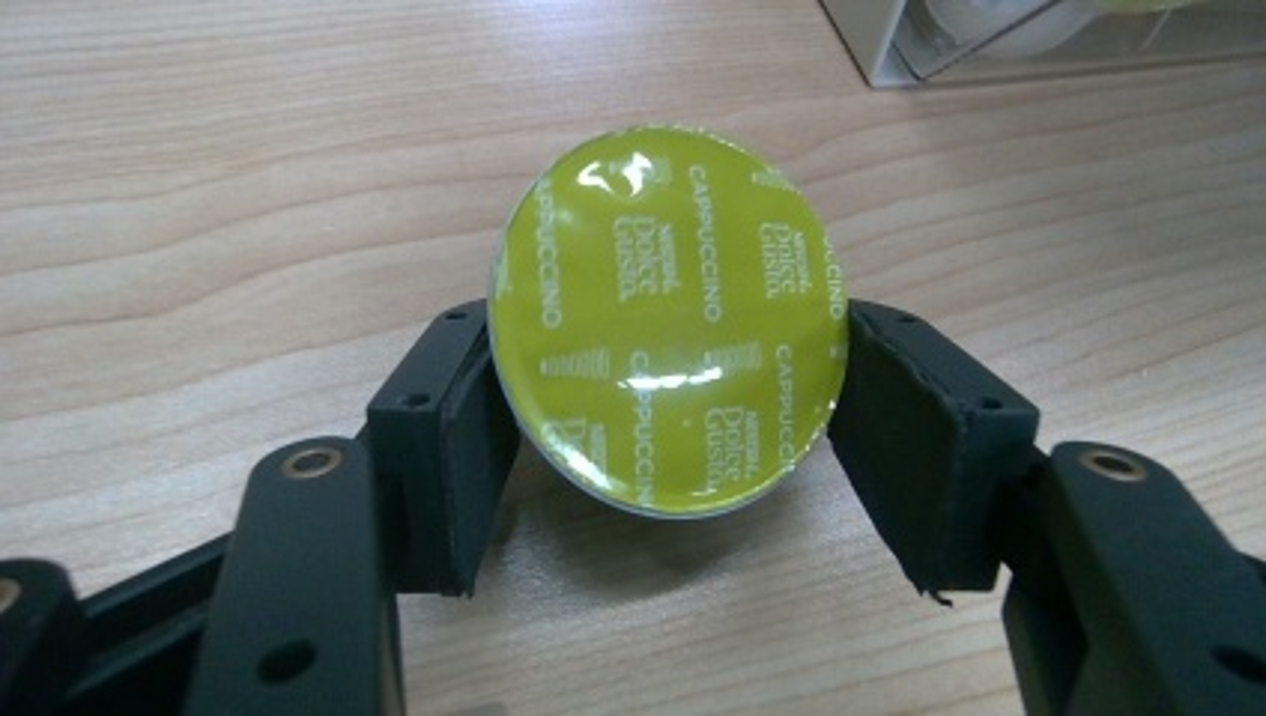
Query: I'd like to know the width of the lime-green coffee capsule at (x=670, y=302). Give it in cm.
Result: About 4.7 cm
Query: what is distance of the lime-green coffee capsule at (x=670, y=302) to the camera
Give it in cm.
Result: About 7.9 cm
